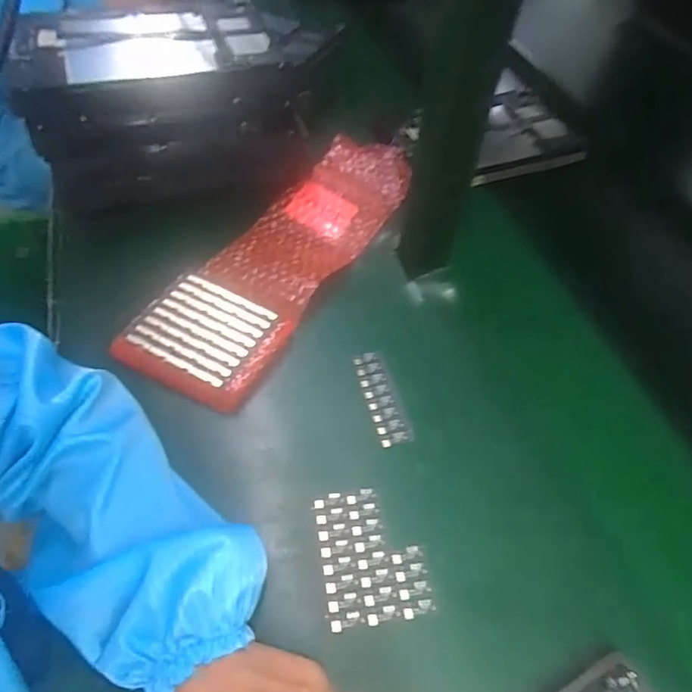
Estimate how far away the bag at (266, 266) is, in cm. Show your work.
Edges: (162, 384), (399, 148)
Real span ≈ 35.7 cm
Span in pixels = sqrt((399 - 162)^2 + (384 - 148)^2) = 334 px
Focal length ≈ 530 px
Depth = focal length * real span / span in pixels = 530 * 35.7 / 334 = 56.6 cm
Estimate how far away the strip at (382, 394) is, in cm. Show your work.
Edges: (366, 352), (399, 444)
Real span ≈ 8.6 cm
Span in pixels = sqrt((399 - 366)^2 + (444 - 352)^2) = 98 px
Depth = focal length * real span / span in pixels = 530 * 8.6 / 98 = 46.5 cm
